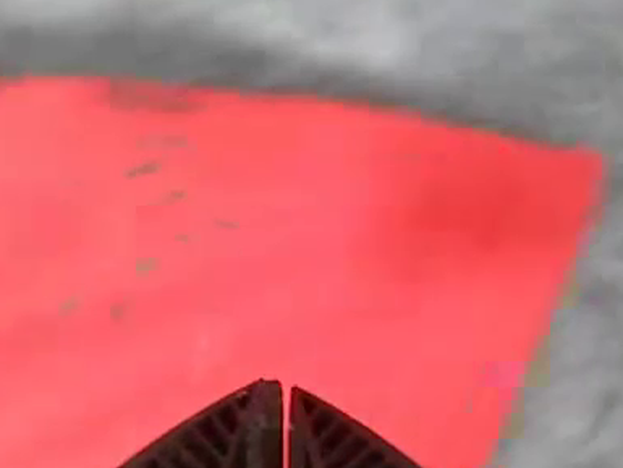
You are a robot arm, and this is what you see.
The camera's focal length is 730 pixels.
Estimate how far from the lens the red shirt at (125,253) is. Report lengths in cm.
16 centimeters
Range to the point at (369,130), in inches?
6 inches
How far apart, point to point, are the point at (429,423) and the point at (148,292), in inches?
3 inches
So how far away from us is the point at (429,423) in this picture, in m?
0.18 meters
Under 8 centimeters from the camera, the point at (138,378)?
no
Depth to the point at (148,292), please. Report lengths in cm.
17 centimeters
